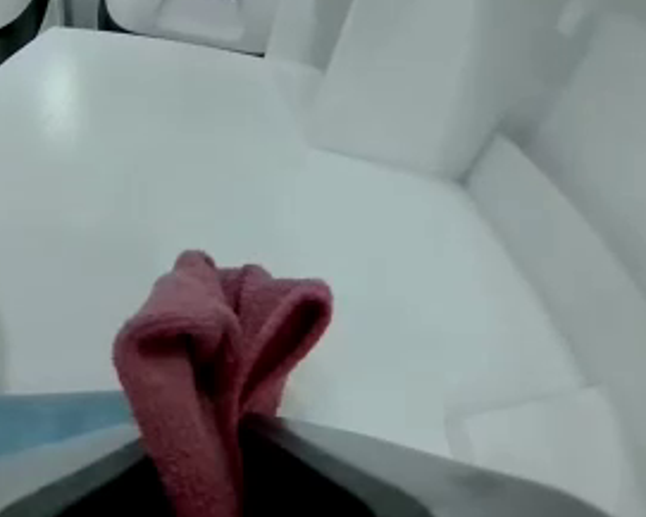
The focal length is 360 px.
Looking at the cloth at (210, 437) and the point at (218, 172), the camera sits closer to the cloth at (210, 437).
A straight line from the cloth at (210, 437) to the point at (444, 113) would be 41 cm long.
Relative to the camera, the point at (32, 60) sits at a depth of 31 cm.
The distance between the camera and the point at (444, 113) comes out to 39 cm.
